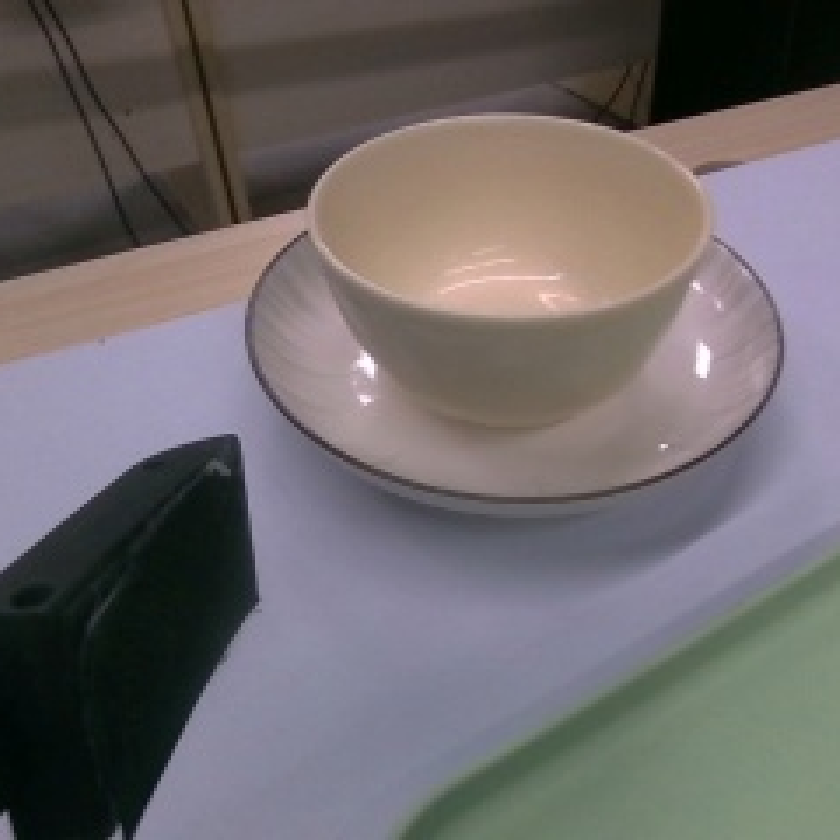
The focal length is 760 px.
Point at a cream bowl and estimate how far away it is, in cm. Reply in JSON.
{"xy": [512, 225], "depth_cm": 28.7}
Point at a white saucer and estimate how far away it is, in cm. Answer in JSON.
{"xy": [554, 470], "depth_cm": 23.8}
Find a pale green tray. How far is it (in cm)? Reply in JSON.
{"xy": [803, 729], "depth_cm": 18.1}
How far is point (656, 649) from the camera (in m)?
0.201
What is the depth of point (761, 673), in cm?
19.1
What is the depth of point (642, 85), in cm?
183.4
